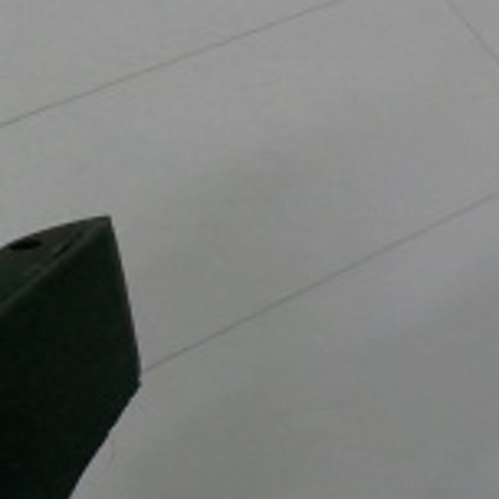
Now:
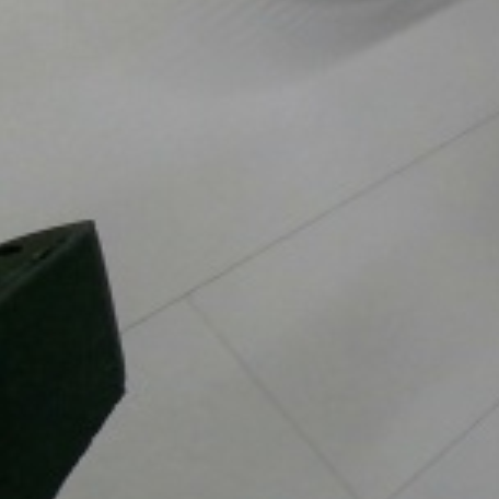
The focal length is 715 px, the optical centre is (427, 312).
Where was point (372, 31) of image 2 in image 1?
out of view
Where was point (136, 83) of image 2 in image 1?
out of view
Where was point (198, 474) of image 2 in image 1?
[425, 101]
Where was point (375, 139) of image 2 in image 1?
out of view
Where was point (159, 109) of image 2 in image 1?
out of view
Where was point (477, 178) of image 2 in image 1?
out of view
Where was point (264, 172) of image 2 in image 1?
out of view
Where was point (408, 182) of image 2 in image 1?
out of view
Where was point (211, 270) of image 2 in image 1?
out of view
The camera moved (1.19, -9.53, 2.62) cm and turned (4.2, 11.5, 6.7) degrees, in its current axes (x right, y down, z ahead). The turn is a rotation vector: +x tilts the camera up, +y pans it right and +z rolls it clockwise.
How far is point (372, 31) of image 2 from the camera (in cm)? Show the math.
Match in image 1: out of view, so can't triangulate
Depth by eye ≈ 31.4 cm
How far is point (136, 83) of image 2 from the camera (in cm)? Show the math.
Match in image 1: out of view, so can't triangulate
Depth by eye ≈ 27.2 cm
